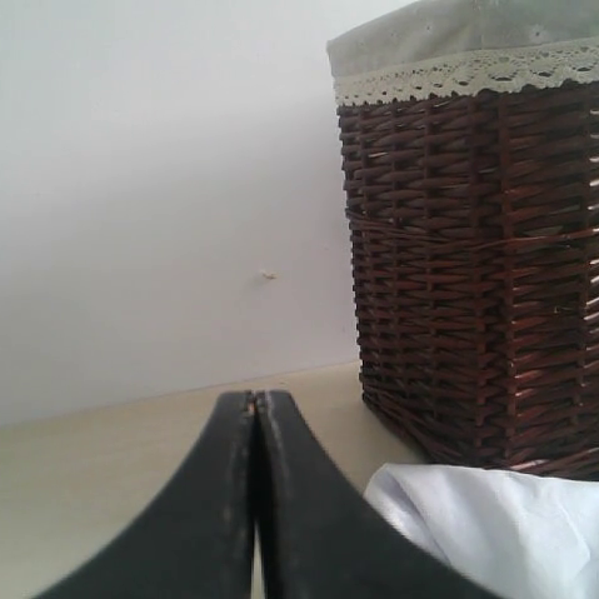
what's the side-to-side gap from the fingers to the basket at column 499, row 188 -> Looks like 158 mm to the right.
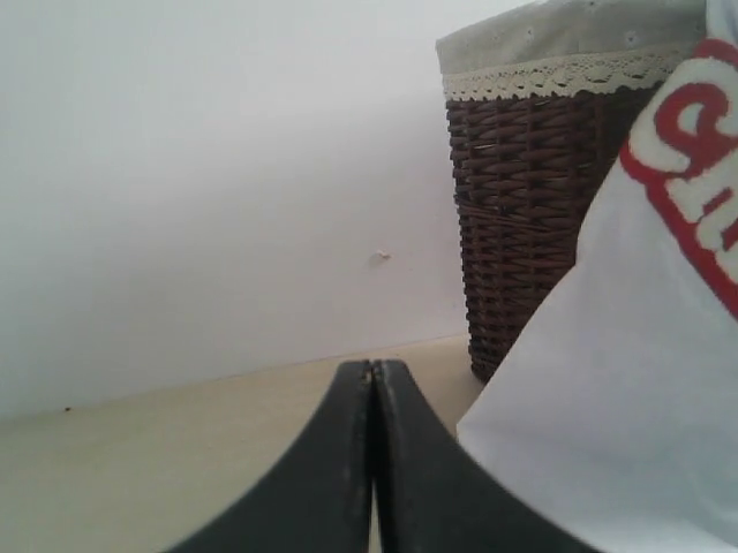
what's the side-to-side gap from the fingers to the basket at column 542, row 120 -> Looks like 134 mm to the right.
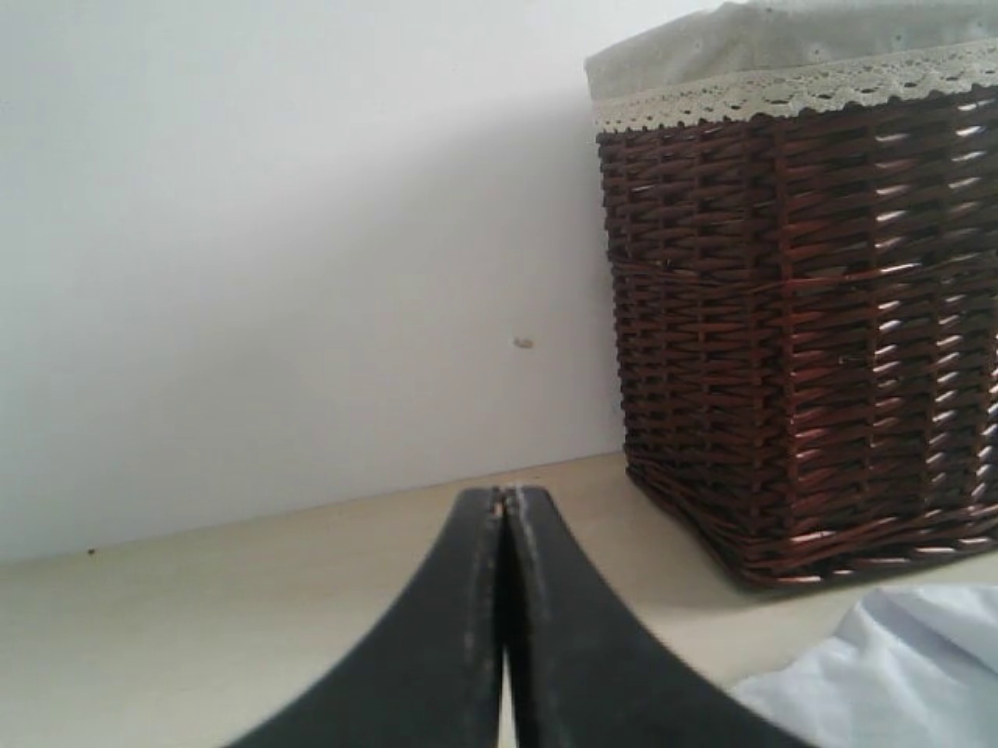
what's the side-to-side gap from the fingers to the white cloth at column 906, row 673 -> Looks like 211 mm to the right.
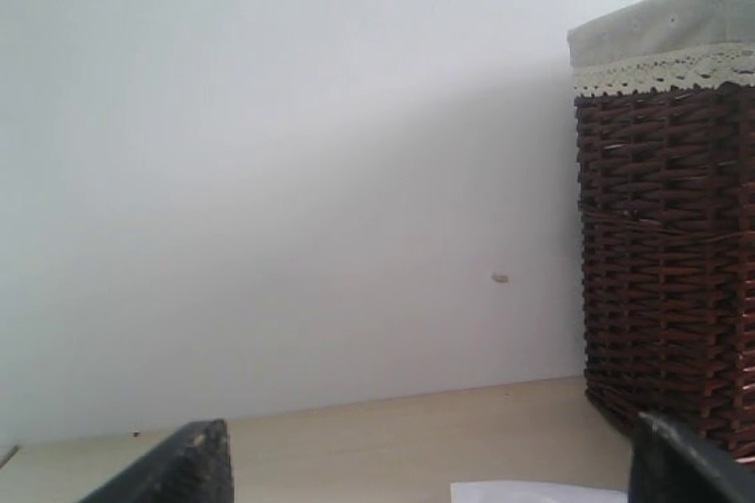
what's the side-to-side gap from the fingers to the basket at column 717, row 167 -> Looks like 189 mm to the right.
